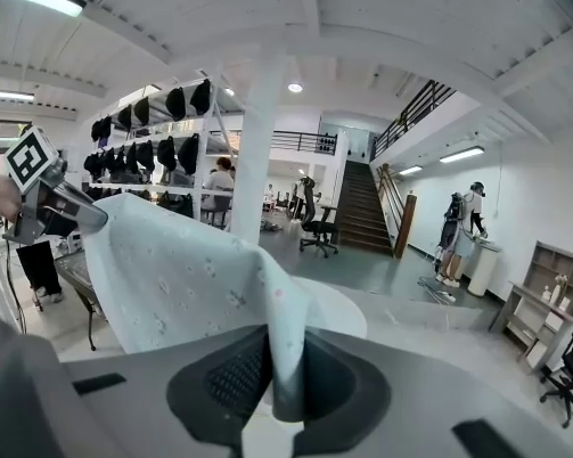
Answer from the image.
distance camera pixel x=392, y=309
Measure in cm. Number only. 148
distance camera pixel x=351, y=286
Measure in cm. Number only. 163
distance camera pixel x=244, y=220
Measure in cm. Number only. 160
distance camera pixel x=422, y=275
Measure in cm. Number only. 223
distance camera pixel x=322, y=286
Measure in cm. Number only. 80
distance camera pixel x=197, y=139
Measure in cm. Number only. 102
